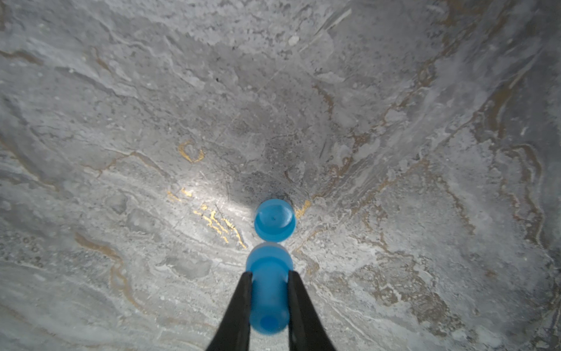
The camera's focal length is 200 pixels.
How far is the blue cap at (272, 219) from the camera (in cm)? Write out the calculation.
Actual size ≈ 2.6 cm
Edges: (255, 218), (296, 222)
Apparent size = √((296 − 255)² + (222 − 218)²) = 41 px
Depth = focal length × actual size / apparent size = 200 × 2.6 / 41 = 12.7 cm
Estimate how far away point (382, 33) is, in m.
0.101
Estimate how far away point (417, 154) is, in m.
0.122
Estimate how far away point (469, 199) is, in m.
0.134
